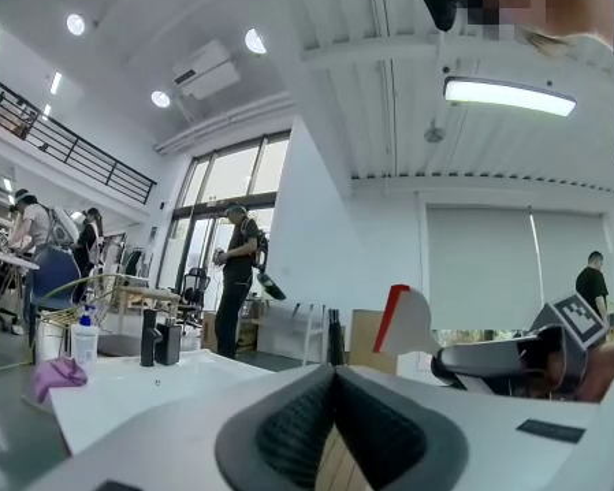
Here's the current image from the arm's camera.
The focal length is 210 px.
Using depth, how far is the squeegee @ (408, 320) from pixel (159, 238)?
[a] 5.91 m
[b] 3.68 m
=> a
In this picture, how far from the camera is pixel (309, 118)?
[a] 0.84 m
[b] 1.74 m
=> b
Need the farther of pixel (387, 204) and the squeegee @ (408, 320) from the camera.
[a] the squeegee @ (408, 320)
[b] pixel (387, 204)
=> b
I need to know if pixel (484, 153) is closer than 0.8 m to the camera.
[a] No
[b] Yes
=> a
